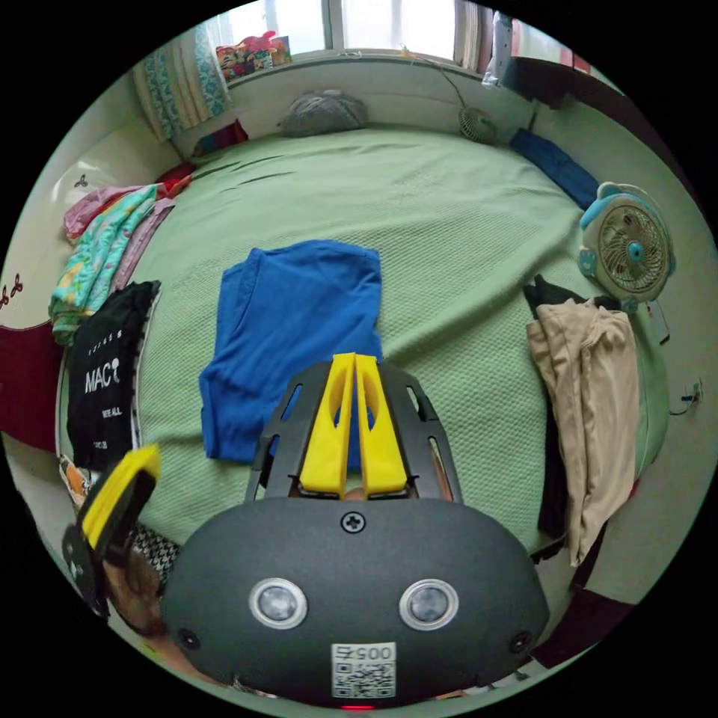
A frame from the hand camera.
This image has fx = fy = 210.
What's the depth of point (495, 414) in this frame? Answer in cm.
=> Looks like 21.9 centimetres.
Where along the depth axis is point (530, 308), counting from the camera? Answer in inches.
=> Looks like 10.0 inches.
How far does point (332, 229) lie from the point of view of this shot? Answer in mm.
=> 313 millimetres from the camera.
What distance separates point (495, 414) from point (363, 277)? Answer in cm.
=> Somewhere around 24.5 centimetres.
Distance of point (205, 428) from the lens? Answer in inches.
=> 8.4 inches or so.
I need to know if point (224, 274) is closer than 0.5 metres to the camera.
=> Yes
